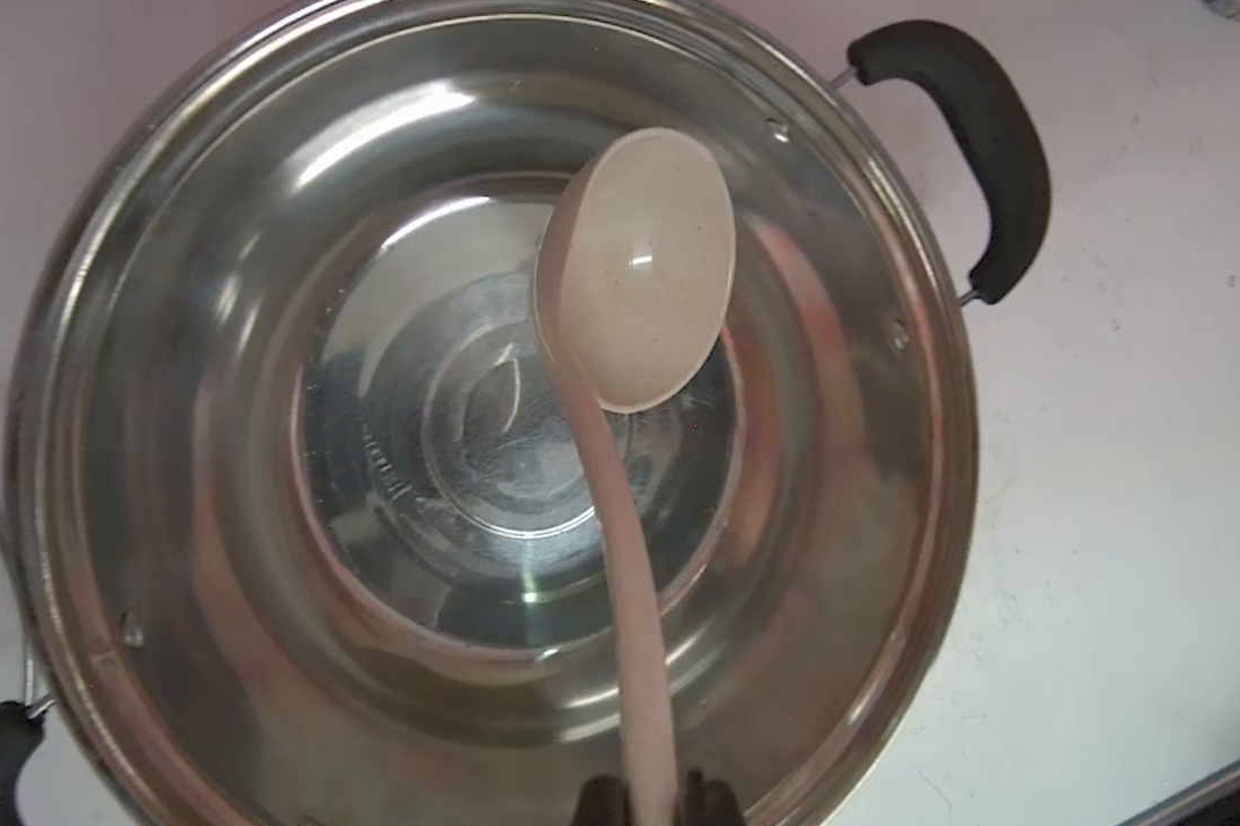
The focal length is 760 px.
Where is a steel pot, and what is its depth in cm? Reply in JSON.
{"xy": [309, 545], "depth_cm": 29.1}
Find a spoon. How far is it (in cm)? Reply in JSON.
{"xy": [634, 267], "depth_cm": 26.9}
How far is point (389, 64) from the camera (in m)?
0.211
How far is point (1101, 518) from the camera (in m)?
0.399
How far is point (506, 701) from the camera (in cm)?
30.6
